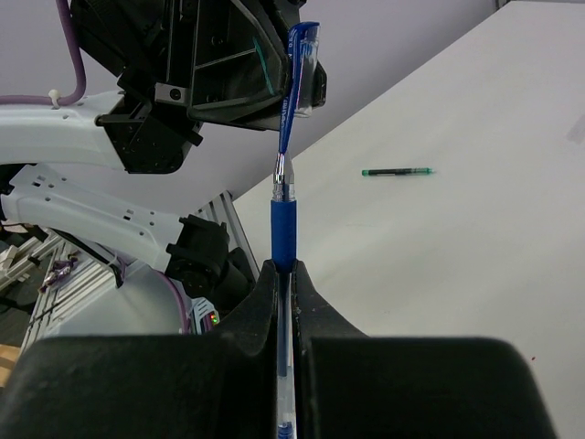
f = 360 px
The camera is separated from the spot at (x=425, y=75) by 69.8 cm.
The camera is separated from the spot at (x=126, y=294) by 72.3 cm.
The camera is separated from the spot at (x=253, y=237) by 63.4 cm.
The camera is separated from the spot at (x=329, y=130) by 80.8 cm.
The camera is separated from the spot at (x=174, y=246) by 43.7 cm.
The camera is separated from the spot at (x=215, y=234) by 47.9 cm.
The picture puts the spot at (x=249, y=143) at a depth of 76.5 cm.
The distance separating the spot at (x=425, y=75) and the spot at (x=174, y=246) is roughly 57.7 cm.
